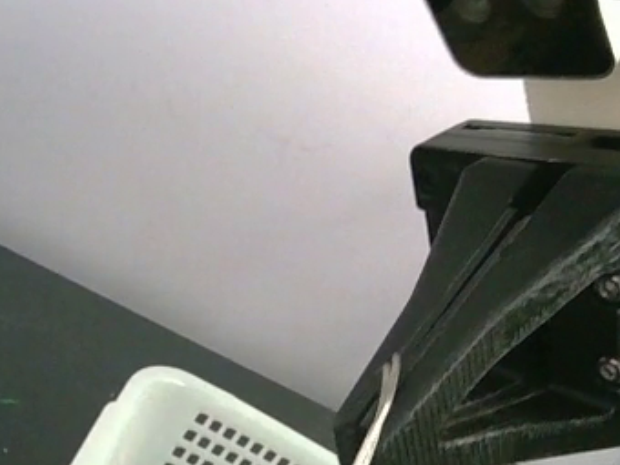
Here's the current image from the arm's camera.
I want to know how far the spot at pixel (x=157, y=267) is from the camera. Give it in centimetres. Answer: 72.6
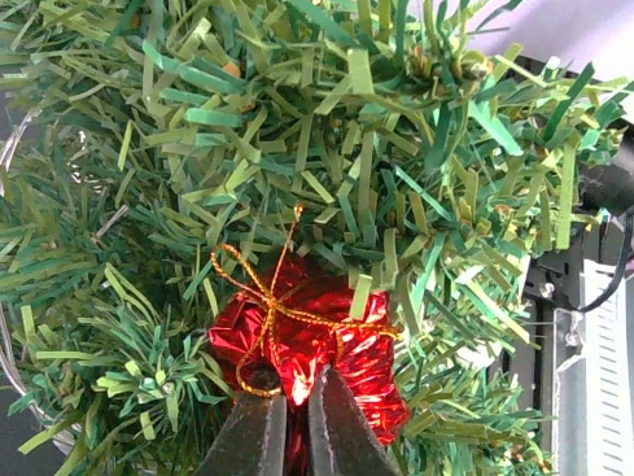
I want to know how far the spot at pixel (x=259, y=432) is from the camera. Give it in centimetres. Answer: 6.8
